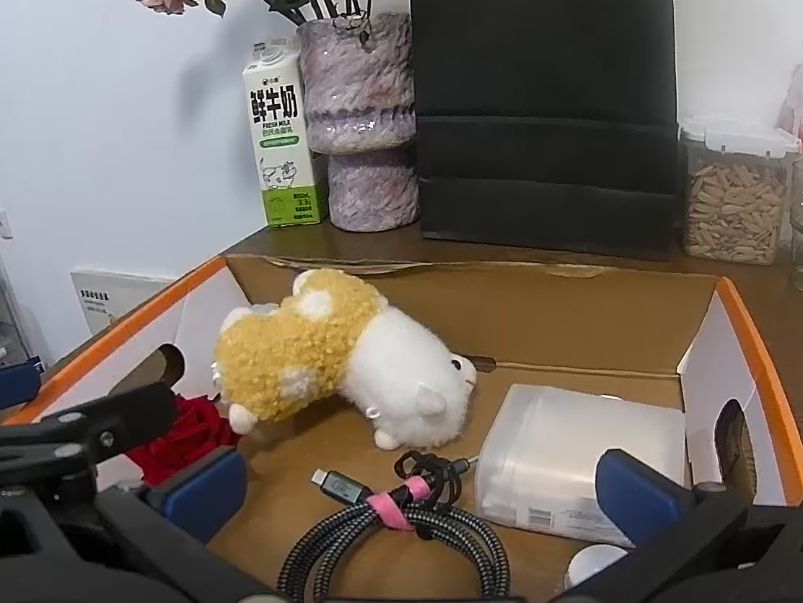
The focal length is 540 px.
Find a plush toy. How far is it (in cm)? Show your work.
Pixel: (335, 336)
Opposite edges: (216, 344), (475, 371)
Span in pixels = sqrt((475 - 216)**2 + (371 - 344)**2) = 260 px
Actual span ~ 13.8 cm
Depth = focal length * actual span / span in pixels = 540 * 13.8 / 260 = 28.7 cm
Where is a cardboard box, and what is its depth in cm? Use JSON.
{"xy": [672, 339], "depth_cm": 29.8}
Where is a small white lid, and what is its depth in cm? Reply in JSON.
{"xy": [592, 557], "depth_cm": 19.4}
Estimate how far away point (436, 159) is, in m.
0.53
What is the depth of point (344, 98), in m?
0.52
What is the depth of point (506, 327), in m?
0.33
